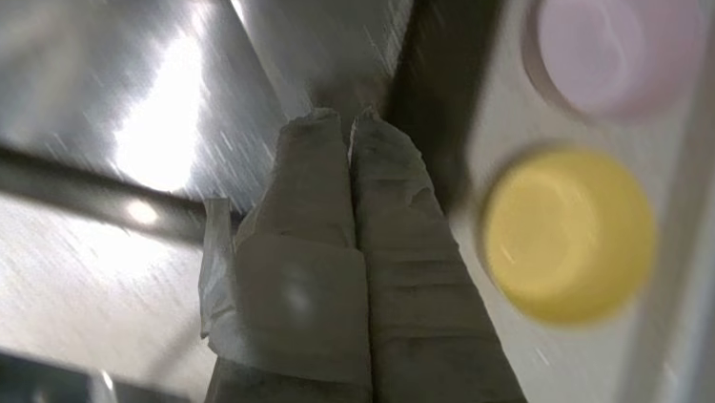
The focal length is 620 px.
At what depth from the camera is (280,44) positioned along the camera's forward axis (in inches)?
25.07

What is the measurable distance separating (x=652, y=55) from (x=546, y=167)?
0.118 meters

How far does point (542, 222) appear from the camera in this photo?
47.2 centimetres

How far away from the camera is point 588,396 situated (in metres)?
0.473

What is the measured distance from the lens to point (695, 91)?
18.59 inches

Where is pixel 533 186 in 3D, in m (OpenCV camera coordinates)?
(0.127, -0.012, 0.470)

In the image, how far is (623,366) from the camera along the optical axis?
47.5 centimetres

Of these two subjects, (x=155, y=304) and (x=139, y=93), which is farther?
(x=139, y=93)

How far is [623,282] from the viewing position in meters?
0.465

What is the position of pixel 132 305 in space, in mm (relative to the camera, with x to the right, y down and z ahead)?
(-152, 70, 405)

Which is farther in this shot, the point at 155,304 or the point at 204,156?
the point at 204,156

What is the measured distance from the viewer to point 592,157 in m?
0.464

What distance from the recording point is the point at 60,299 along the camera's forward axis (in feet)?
1.291

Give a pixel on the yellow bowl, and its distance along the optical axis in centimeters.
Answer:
(568, 235), 47.7 centimeters

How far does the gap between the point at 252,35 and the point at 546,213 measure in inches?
13.63

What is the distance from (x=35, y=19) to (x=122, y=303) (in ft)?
1.162

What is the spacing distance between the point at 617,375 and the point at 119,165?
474mm
